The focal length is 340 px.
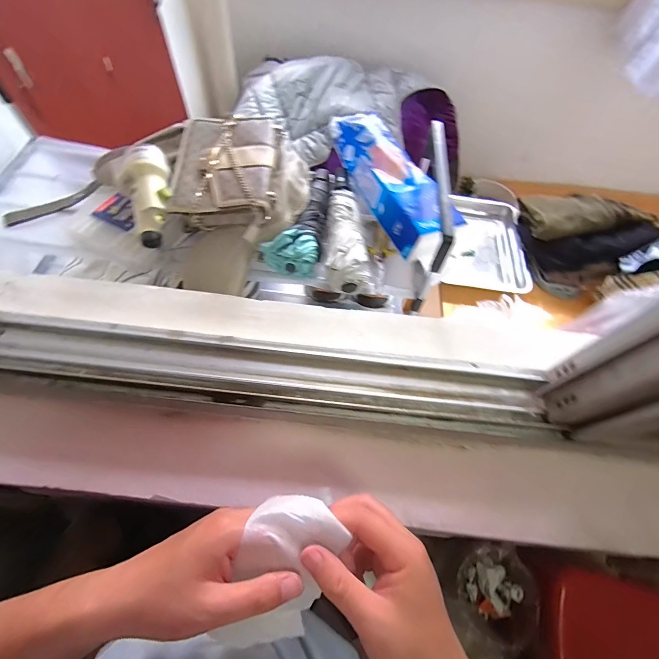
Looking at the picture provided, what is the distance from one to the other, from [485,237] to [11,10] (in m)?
1.254

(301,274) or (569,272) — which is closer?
(301,274)

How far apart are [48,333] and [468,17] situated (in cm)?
186.9

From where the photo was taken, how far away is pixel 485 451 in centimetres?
40.4

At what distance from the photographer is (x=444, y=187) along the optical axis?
1.589ft

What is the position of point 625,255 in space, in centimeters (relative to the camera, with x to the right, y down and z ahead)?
(82.0, -20.5, 93.4)

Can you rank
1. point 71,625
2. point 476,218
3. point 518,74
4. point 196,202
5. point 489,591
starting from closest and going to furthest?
1. point 71,625
2. point 196,202
3. point 489,591
4. point 476,218
5. point 518,74

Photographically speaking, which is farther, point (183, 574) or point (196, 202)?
point (196, 202)

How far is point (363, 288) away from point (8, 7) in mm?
853

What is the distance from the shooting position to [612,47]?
124.2 centimetres

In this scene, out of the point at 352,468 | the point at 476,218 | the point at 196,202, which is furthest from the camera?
the point at 476,218

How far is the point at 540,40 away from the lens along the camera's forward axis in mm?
1358

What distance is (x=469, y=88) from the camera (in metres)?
1.571

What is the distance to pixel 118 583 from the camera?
217 mm

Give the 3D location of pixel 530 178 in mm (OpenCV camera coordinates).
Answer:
(973, -733, 1637)

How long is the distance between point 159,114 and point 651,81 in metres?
1.712

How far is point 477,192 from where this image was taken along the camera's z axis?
182.6 centimetres

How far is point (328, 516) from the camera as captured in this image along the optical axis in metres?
0.241

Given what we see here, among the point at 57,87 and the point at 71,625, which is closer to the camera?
the point at 71,625

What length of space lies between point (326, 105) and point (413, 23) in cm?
52.6

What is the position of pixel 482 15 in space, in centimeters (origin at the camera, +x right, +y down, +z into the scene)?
(62.6, -128.3, 137.8)

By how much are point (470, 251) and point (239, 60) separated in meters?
1.295

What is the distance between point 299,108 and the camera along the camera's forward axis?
4.633 ft
